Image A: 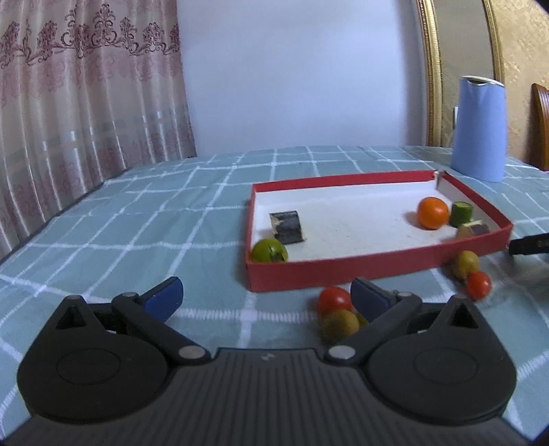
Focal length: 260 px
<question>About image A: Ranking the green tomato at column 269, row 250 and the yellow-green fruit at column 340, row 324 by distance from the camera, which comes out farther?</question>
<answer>the green tomato</answer>
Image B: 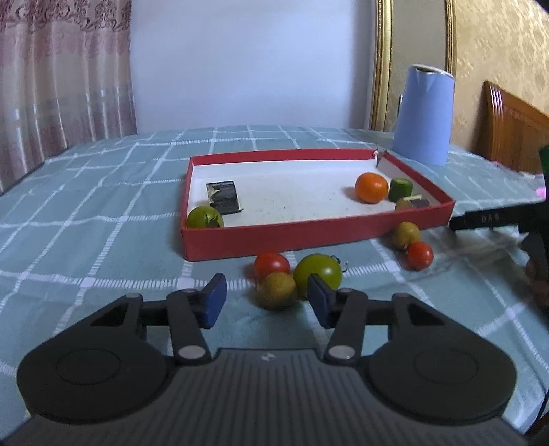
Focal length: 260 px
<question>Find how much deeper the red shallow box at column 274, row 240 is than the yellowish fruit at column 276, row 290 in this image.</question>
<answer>about 5.5 cm</answer>
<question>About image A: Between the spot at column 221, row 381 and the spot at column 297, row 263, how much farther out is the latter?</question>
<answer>about 15.1 cm</answer>
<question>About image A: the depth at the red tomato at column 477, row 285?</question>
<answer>about 15.9 cm</answer>
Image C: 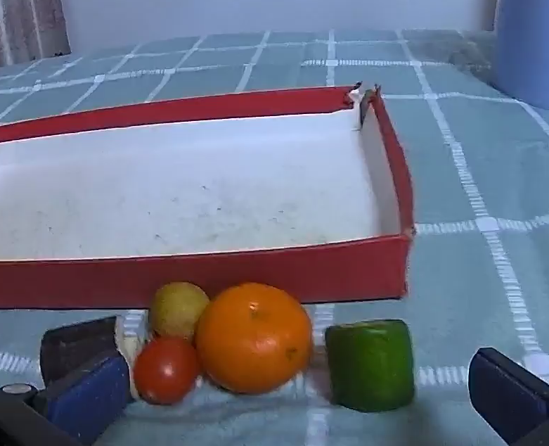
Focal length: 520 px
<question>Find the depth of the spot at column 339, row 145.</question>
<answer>about 36.9 cm</answer>
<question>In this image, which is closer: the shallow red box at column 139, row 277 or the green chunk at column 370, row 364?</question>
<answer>the green chunk</answer>
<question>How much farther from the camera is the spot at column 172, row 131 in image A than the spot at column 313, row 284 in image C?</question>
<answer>107.0 cm</answer>
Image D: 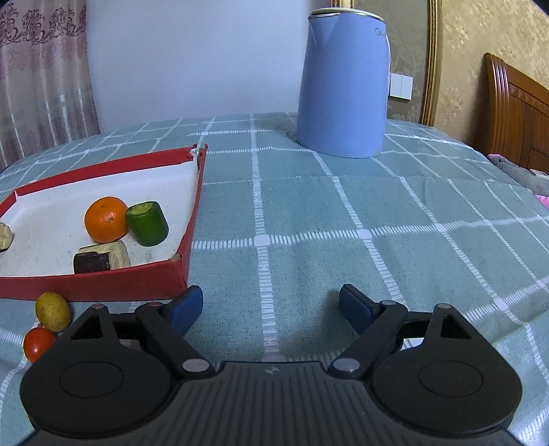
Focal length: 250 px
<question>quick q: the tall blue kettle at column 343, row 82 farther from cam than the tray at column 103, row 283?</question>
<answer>yep</answer>
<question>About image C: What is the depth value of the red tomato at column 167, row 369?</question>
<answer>about 18.9 cm</answer>
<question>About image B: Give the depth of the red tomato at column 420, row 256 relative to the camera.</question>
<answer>about 19.8 cm</answer>
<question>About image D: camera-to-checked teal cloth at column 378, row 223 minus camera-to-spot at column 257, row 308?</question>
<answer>about 7.1 cm</answer>
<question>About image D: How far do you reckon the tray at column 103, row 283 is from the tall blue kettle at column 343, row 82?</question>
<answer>about 35.7 cm</answer>
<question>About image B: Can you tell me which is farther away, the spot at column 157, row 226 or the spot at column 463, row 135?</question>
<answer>the spot at column 463, row 135</answer>
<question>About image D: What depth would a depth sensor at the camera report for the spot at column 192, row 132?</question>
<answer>about 46.2 cm</answer>
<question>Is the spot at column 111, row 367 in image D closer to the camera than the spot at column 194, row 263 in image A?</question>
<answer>yep</answer>
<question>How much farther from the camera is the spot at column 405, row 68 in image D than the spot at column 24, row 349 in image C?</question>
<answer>45.7 cm</answer>
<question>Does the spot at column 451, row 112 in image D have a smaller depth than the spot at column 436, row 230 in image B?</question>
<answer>nope</answer>
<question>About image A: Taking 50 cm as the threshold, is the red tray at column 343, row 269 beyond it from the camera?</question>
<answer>nope</answer>
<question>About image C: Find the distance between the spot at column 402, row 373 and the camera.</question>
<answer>about 17.4 cm</answer>
